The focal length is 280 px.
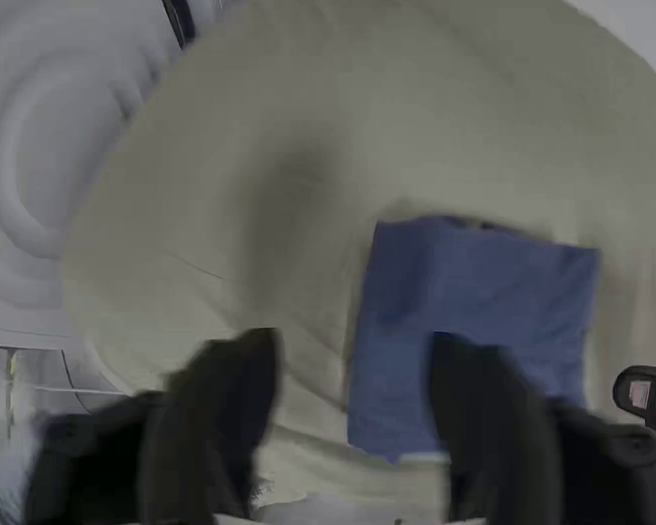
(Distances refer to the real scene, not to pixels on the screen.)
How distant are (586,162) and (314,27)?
37.5cm

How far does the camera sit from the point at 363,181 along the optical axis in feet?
0.75

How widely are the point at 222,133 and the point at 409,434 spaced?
11.71 inches

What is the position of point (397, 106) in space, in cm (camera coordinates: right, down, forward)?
(6.6, -14.9, 23.8)

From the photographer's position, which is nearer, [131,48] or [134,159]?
[134,159]

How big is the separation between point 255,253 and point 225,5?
511 millimetres

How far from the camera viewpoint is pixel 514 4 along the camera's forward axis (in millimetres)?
286

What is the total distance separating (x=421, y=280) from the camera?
0.17m

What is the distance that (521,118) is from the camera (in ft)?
0.77

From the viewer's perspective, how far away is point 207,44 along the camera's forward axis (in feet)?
0.87

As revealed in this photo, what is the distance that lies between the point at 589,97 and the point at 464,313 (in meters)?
0.41

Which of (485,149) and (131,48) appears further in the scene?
(131,48)

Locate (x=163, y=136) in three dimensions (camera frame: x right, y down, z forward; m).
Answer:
(-0.177, -0.124, 0.246)

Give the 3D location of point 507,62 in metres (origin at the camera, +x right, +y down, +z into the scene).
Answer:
(0.232, -0.254, 0.250)

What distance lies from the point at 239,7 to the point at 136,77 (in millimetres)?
208

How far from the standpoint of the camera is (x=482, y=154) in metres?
0.23

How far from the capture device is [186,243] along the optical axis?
0.23 m

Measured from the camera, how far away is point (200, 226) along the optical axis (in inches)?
9.07

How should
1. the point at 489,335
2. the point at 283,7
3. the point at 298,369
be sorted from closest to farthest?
the point at 489,335
the point at 298,369
the point at 283,7

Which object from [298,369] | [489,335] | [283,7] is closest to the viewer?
[489,335]

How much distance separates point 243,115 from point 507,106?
11.31 inches

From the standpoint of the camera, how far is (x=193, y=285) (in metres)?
0.23
